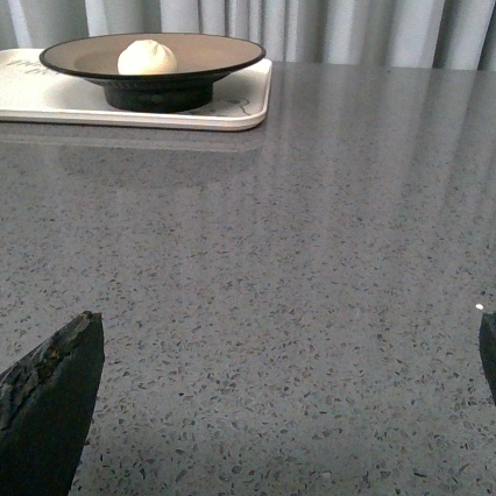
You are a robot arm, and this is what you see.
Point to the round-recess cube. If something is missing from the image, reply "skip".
skip
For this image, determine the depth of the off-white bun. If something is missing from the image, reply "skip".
Seen from the camera, the off-white bun lies at a depth of 43.4 centimeters.
